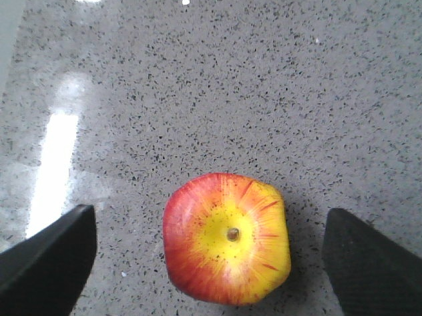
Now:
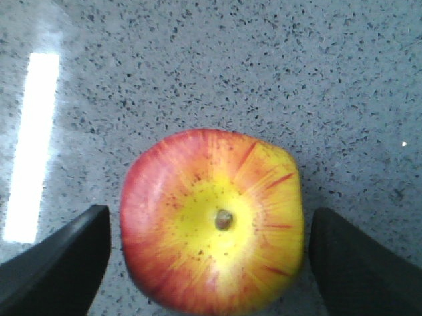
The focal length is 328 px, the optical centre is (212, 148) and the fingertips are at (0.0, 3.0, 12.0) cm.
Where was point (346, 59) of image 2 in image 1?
[321, 122]
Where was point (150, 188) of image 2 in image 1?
[183, 212]
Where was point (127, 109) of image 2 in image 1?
[159, 161]
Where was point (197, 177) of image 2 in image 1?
[214, 204]
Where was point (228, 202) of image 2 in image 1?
[235, 221]
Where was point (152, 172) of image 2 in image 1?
[184, 201]
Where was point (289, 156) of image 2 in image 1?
[276, 190]
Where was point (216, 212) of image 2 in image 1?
[227, 229]
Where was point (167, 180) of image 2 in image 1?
[194, 206]
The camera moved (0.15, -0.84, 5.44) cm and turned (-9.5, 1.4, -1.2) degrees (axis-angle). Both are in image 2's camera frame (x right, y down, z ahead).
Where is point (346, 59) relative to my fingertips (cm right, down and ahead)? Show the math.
Match in image 1: (321, 122)
Lens distortion: small
Corrected for the turn = (321, 122) rotated by (9.5, -1.4, 1.2) degrees = (316, 69)
Shift in x = 316 - 346 = -30 px
Pixels from centre = 316 - 212 = 104 px
Depth = (focal length · move right - pixels from centre · move ahead) / shift = (328 · 0.15 - 104 · 5.44) / (-30) = (49.2 - 565.76) / (-30) = -516.56 / (-30) = 17.2 cm
Right of the camera = (x - centre x) · depth / focal length = (346 - 212) · 17.2 / 328 = 7.0 cm
Down from the camera = (y - centre y) · depth / focal length = (59 - 148) · 17.2 / 328 = -4.7 cm
Offset = (right, down, depth) - fingertips = (7.0, -4.7, 17.2) - (0.0, 3.0, 12.0) = (7.0, -7.7, 5.2) cm
Between the fingers? no
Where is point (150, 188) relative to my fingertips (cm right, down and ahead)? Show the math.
Match in image 1: (183, 212)
Lens distortion: small
Corrected for the turn = (183, 212) rotated by (9.5, -1.4, 1.2) degrees = (175, 156)
Shift in y = 156 - 188 = -32 px
Pixels from centre = 156 - 148 = 8 px
Depth = (focal length · move down - pixels from centre · move ahead) / shift = (328 · (-0.84) - 8 · 5.44) / (-32) = (-275.52 - 43.52) / (-32) = -319.04 / (-32) = 10.0 cm
Right of the camera = (x - centre x) · depth / focal length = (150 - 212) · 10.0 / 328 = -1.9 cm
Down from the camera = (y - centre y) · depth / focal length = (188 - 148) · 10.0 / 328 = 1.2 cm
Offset = (right, down, depth) - fingertips = (-1.9, 1.2, 10.0) - (0.0, 3.0, 12.0) = (-1.9, -1.8, -2.0) cm
Between the fingers? no
